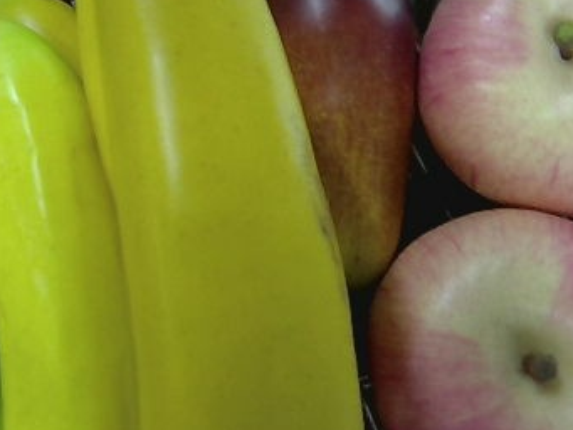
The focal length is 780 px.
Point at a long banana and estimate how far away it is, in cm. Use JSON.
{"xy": [244, 348], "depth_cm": 13.2}
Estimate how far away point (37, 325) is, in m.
0.169
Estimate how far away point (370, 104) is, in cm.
22.3
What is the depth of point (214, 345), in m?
0.133
